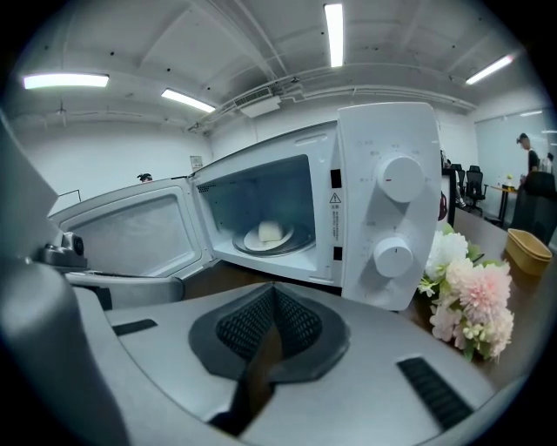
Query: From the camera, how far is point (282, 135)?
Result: 163 millimeters
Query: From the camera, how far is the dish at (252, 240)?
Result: 323 millimeters
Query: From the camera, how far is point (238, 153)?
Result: 206 millimeters
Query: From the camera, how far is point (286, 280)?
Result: 256 millimeters
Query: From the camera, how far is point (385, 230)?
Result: 110 millimeters
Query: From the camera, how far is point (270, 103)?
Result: 2554 millimeters
